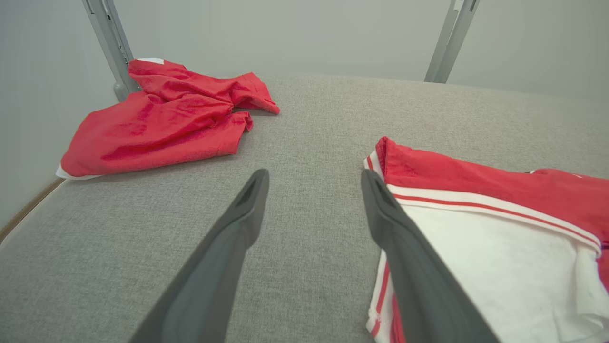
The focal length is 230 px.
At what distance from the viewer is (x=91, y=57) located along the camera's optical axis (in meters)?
0.575

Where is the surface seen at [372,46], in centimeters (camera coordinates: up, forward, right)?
(35.2, 69.2, 20.5)

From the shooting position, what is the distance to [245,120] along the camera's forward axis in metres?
0.277

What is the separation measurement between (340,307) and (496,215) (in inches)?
5.48

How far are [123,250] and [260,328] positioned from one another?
12.2 cm

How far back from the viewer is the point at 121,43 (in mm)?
697

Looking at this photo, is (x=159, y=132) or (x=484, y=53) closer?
(x=159, y=132)

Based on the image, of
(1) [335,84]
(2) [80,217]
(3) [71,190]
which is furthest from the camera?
(1) [335,84]

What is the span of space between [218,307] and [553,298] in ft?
0.693

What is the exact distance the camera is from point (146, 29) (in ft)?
2.294

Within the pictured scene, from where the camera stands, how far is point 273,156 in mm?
250

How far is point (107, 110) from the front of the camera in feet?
0.851

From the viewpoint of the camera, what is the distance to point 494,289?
150 mm

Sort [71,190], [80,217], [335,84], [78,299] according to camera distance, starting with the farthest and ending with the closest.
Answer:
1. [335,84]
2. [71,190]
3. [80,217]
4. [78,299]

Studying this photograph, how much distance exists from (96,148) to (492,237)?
34.6 cm

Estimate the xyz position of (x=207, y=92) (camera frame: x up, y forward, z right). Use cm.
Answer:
(8.7, 28.1, -11.8)

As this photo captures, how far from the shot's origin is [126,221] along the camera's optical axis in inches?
7.59

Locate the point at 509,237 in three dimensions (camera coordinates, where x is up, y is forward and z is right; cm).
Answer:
(-5.5, 16.7, 15.3)

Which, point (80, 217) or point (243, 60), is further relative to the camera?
point (243, 60)

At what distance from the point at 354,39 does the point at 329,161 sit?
1.917 ft

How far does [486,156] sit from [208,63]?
0.795 metres

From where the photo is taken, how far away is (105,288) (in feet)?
0.520

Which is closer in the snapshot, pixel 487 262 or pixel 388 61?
pixel 487 262
